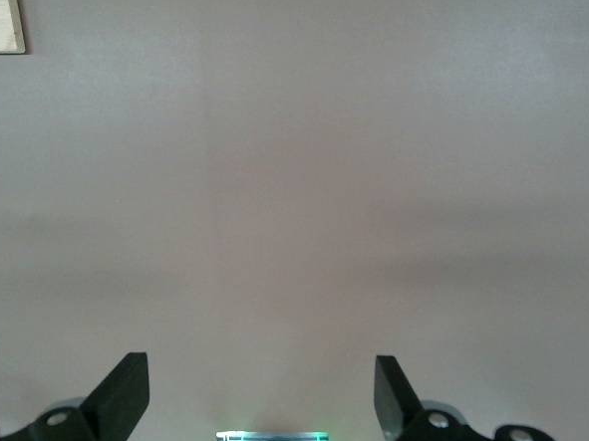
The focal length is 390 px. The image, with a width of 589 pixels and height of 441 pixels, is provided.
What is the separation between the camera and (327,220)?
1.870 ft

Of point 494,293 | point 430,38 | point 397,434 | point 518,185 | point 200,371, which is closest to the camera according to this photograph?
point 397,434

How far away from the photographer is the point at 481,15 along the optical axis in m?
0.50

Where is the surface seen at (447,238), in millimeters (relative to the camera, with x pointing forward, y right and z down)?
(575, 228, 27)

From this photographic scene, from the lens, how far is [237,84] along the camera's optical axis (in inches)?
20.57

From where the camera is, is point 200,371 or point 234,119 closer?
point 234,119

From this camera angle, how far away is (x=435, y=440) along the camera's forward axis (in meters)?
0.10

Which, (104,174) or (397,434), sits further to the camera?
(104,174)

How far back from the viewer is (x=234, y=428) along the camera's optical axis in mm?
664

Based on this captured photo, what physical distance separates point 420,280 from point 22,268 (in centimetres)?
61.8

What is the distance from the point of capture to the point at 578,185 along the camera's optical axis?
55.3 centimetres

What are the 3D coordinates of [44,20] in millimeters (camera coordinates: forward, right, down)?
(504, -331, -265)

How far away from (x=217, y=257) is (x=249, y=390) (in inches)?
9.52

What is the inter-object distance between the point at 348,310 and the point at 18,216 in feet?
1.71

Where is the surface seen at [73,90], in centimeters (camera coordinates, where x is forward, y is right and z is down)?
(52.6, -30.5, -18.0)

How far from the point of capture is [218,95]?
0.53m

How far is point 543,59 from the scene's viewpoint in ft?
1.68

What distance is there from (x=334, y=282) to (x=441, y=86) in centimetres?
31.8

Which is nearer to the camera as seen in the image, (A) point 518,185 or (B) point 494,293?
(A) point 518,185

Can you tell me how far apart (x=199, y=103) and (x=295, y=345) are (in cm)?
39.9

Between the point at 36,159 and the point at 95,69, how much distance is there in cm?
16.0

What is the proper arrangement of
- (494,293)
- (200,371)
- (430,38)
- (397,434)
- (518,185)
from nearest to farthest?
(397,434)
(430,38)
(518,185)
(494,293)
(200,371)

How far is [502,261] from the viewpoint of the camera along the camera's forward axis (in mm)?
583
